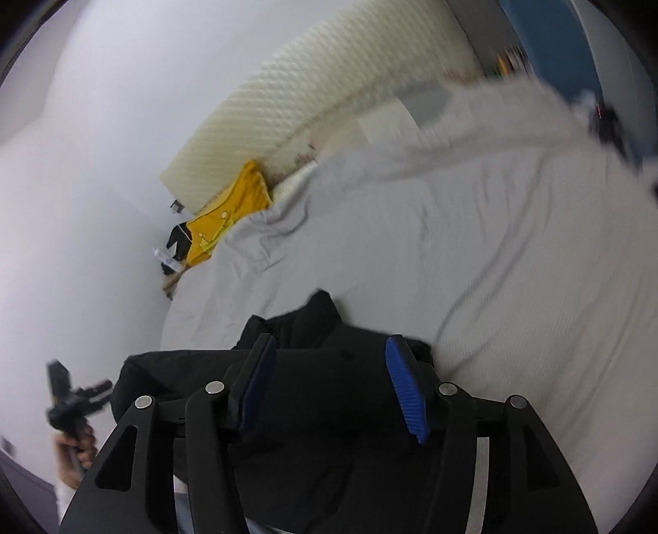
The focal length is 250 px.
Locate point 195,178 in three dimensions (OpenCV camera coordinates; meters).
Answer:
(-0.736, -0.542, 1.213)

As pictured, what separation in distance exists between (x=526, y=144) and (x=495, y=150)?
0.084 m

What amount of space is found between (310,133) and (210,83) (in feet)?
1.954

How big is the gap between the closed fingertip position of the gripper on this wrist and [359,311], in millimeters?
323

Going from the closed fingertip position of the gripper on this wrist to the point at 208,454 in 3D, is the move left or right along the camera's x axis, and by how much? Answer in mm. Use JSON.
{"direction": "left", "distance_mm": 32}

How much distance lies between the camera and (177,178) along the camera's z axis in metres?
1.218

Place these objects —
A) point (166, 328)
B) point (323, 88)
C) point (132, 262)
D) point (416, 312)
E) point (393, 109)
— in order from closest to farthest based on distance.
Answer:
point (416, 312), point (393, 109), point (323, 88), point (166, 328), point (132, 262)

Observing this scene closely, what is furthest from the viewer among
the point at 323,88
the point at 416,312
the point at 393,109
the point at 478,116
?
the point at 323,88

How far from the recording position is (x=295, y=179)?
1.110 metres

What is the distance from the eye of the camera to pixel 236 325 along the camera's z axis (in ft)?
2.151

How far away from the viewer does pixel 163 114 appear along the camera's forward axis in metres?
0.970

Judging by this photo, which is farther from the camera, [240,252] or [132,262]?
[132,262]

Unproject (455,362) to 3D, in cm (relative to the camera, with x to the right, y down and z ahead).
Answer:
(16.7, 11.4, 28.3)

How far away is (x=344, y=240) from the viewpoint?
58.7cm

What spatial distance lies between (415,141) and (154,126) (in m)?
1.405

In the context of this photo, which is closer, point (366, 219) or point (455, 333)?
point (455, 333)

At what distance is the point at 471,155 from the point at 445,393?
56.8 centimetres

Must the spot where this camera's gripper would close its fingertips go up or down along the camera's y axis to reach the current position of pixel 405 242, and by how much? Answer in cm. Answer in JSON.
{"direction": "up", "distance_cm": 9.9}

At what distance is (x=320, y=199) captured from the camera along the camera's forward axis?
28.04 inches

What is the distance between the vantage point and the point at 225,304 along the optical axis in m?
0.738

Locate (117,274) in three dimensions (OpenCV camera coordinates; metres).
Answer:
(-1.374, -0.001, 1.243)

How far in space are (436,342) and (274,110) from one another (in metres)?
1.111

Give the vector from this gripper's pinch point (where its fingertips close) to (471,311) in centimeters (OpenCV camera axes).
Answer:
(20.2, 1.4, 18.0)

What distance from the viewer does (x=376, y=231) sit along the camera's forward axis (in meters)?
0.535

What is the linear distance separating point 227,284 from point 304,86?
86.6cm

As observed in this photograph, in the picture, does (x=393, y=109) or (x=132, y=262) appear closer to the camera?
(x=393, y=109)

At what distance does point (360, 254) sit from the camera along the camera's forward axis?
527mm
